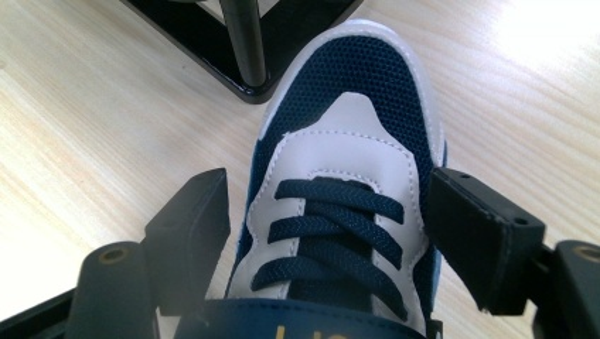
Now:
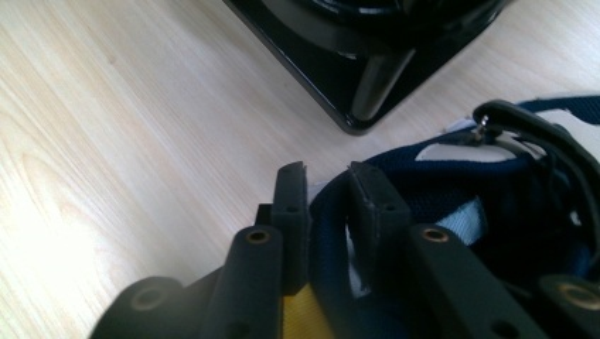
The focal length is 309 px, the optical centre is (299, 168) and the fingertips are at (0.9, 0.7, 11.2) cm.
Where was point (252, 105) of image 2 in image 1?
[153, 89]
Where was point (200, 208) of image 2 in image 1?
[109, 196]
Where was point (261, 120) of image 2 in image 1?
[163, 103]
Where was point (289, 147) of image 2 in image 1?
[193, 124]
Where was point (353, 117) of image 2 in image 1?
[248, 85]
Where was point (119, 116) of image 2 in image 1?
[14, 119]
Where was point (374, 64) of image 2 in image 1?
[226, 14]
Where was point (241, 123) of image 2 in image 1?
[143, 108]
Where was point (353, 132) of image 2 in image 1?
[252, 100]
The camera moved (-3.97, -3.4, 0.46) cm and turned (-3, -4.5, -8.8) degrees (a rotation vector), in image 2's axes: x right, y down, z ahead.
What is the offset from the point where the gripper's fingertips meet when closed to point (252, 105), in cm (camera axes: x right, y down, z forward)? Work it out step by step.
In image 1: (153, 89)
Lens distortion: small
Corrected for the turn = (153, 89) rotated by (3, 4.5, 8.8) degrees = (194, 55)
Parallax in x = 194 − 252 = -58 px
Pixels from centre = 194 − 299 = -105 px
Depth = (focal length × move right − pixels from centre × move ahead) ÷ parallax = (309 × (-3.97) − (-105) × 0.46) ÷ (-58) = (-1226.73 − (-48.3)) ÷ (-58) = -1178.43 ÷ (-58) = 20.3 cm
Right of the camera = (x − centre x) × depth ÷ focal length = (252 − 299) × 20.3 ÷ 309 = -3.1 cm
Down from the camera = (y − centre y) × depth ÷ focal length = (105 − 168) × 20.3 ÷ 309 = -4.1 cm
Offset = (right, down, depth) − fingertips = (-3.1, -4.1, 20.3) − (0.9, 0.7, 11.2) = (-4.0, -4.8, 9.1) cm
Is that point where the fingertips would close? no
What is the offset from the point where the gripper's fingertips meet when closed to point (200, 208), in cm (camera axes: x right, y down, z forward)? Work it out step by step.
In image 1: (109, 196)
Lens distortion: small
Corrected for the turn = (109, 196) rotated by (3, 4.5, 8.8) degrees = (140, 153)
Parallax in x = 140 − 200 = -60 px
Pixels from centre = 140 − 299 = -159 px
Depth = (focal length × move right − pixels from centre × move ahead) ÷ parallax = (309 × (-3.97) − (-159) × 0.46) ÷ (-60) = (-1226.73 − (-73.14)) ÷ (-60) = -1153.59 ÷ (-60) = 19.2 cm
Right of the camera = (x − centre x) × depth ÷ focal length = (200 − 299) × 19.2 ÷ 309 = -6.2 cm
Down from the camera = (y − centre y) × depth ÷ focal length = (208 − 168) × 19.2 ÷ 309 = 2.5 cm
Offset = (right, down, depth) − fingertips = (-6.2, 2.5, 19.2) − (0.9, 0.7, 11.2) = (-7.1, 1.8, 8.0) cm
Is that point where the fingertips would close? no
